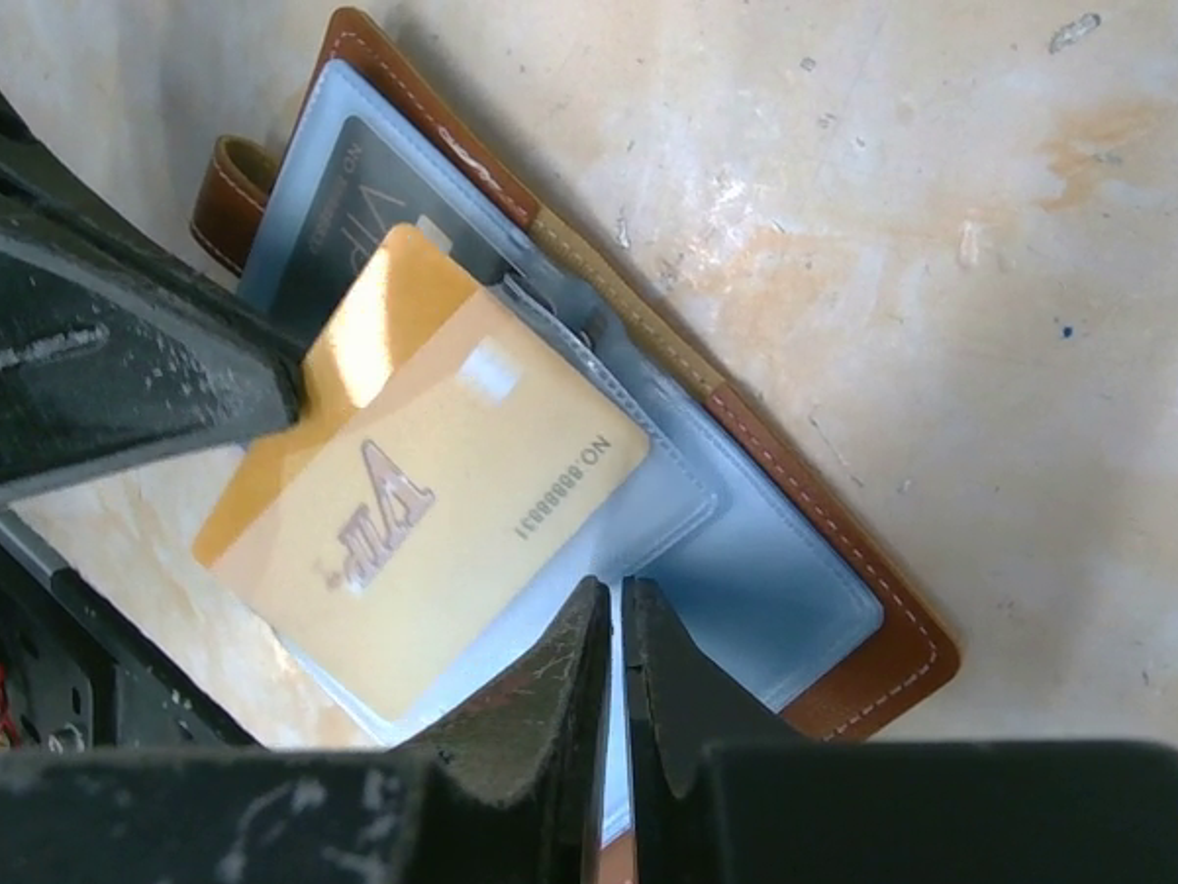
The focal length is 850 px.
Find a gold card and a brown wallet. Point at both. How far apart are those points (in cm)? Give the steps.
Gold card: at (396, 510), depth ≈ 15.2 cm
Brown wallet: at (894, 671), depth ≈ 13.1 cm
Difference across the image ≈ 8.6 cm
Depth difference = 15.2 - 13.1 = 2.1 cm
Total distance = √(difference across the image² + depth difference²) = √(8.6² + 2.1²) = 8.9 cm
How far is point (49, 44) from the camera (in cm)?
23.6
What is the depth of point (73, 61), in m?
0.231
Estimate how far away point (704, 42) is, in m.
0.130
